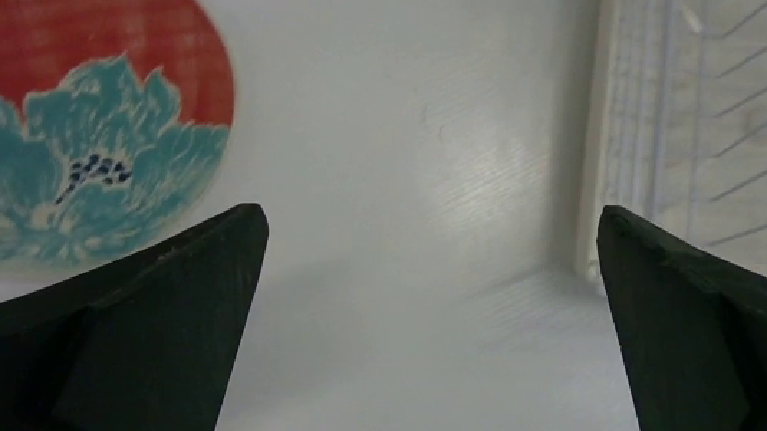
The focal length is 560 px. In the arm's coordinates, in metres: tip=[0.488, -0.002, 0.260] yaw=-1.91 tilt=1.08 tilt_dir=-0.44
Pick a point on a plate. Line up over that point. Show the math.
Plate: pixel (109, 75)
Spot straight below the gripper: (381, 244)
Error right in the image ≈ -0.182 m
Error up in the image ≈ 0.111 m
Image right, in the arm's axes = (cos(yaw), sin(yaw)) = (cos(-1.91), sin(-1.91)) = (-0.333, -0.943)
Image up, in the arm's axes = (-sin(yaw), cos(yaw)) = (0.943, -0.333)
Move = error right × image right + error up × image up = -0.182 × (-0.333, -0.943) + 0.111 × (0.943, -0.333) = (0.165, 0.135) m
Goal = tip + move = (0.488, -0.002) + (0.165, 0.135) = (0.653, 0.133) m
Length of the move = √(0.165² + 0.135²) = 0.213 m
Already lined up (within 0.02 m)? 0.213 ≥ 0.02, so no
